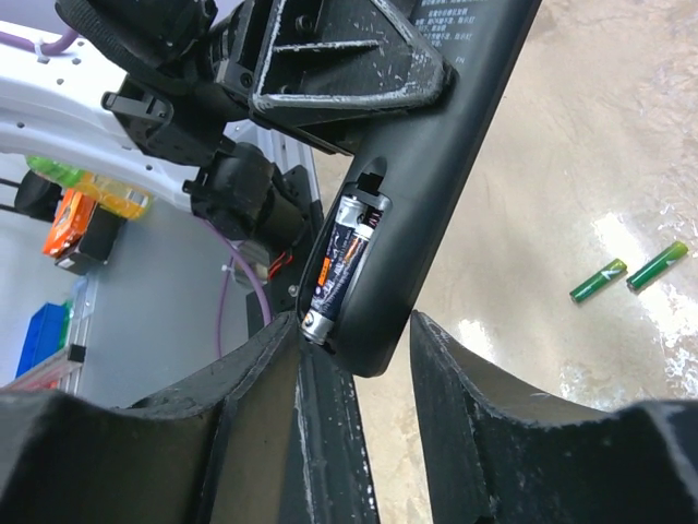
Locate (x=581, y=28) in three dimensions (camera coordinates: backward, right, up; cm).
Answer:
(-41.8, 22.1, 23.6)

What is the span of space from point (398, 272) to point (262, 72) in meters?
0.099

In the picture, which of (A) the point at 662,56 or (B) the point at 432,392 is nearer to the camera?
(B) the point at 432,392

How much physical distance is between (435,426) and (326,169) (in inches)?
19.25

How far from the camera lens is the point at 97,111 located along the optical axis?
0.295 metres

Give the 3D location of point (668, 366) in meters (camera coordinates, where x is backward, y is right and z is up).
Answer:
(-0.281, 0.206, -0.065)

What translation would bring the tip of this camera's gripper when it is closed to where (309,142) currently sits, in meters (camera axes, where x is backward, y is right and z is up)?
(-0.058, -0.022, 0.079)

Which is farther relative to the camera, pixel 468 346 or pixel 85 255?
pixel 85 255

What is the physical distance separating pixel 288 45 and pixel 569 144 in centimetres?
30.4

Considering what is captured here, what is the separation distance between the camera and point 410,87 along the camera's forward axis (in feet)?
0.430

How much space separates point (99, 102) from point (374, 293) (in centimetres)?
26.6

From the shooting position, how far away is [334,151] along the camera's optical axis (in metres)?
0.215

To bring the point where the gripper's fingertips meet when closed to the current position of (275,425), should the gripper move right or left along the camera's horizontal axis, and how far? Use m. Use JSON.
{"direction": "left", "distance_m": 0.019}

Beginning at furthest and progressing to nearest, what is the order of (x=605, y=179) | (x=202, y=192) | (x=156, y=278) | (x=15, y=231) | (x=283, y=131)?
(x=15, y=231) → (x=156, y=278) → (x=202, y=192) → (x=605, y=179) → (x=283, y=131)

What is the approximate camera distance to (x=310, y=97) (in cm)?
15.7

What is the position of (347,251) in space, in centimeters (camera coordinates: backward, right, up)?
(-14.4, -0.3, 0.6)

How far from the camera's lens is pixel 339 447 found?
392mm

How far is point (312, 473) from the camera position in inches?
15.57

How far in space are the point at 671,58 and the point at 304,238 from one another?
387mm

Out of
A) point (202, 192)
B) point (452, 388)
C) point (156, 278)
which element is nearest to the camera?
point (452, 388)

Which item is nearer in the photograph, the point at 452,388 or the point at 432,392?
the point at 452,388

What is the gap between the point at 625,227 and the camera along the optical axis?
32.8cm

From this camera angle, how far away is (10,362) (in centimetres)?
192.8

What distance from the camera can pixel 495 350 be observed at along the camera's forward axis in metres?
0.349

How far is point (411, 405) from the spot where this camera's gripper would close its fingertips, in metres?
0.249

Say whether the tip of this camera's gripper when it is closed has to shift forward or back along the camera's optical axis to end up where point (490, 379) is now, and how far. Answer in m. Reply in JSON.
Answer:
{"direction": "back", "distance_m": 0.063}

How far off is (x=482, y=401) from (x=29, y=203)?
93.11 inches
